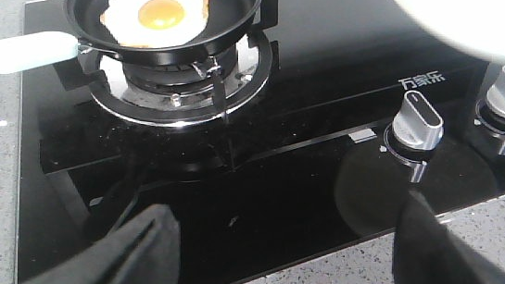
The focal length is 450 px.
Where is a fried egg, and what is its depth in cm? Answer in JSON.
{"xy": [161, 12], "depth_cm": 38.2}
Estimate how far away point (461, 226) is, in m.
0.336
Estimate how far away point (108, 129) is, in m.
0.393
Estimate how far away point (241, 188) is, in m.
0.353
